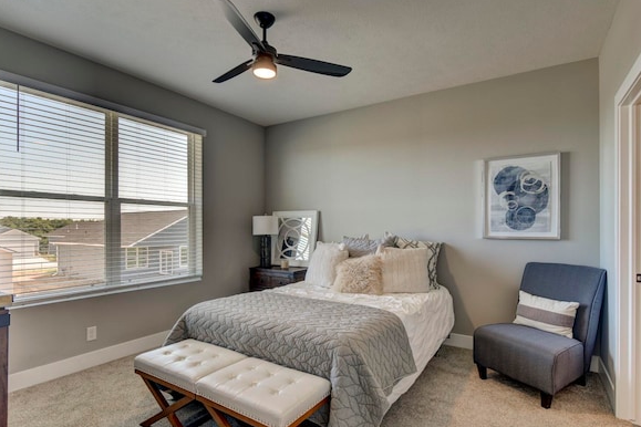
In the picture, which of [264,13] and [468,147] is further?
[468,147]

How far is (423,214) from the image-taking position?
3.66 meters

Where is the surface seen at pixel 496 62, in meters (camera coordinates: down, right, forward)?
(-1.35, 1.58, 2.97)

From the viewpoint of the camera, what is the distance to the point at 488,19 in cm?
236

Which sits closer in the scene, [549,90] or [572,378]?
[572,378]

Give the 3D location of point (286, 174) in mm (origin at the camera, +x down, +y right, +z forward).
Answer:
(-550, -479, 4765)

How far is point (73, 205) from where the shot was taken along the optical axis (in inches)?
117

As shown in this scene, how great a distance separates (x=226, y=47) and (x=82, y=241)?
2.11m

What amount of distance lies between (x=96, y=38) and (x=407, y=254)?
317cm

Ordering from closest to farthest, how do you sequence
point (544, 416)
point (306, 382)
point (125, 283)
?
point (306, 382) → point (544, 416) → point (125, 283)

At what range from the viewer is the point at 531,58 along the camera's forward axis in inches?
114

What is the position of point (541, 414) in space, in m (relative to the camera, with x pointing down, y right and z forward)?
(1.34, 1.47, 2.15)

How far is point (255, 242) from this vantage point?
474cm

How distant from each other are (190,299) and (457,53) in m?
3.69

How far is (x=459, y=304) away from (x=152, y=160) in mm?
3561

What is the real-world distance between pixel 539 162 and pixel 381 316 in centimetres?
214

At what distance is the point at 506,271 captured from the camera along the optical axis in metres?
3.20

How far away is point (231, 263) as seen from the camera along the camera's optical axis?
4.38 meters

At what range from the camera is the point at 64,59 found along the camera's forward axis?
293 centimetres

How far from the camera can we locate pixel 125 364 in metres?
3.06

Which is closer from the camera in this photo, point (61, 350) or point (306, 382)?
point (306, 382)

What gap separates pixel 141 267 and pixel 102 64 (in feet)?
6.35

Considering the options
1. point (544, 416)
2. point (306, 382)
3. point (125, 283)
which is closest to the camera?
point (306, 382)
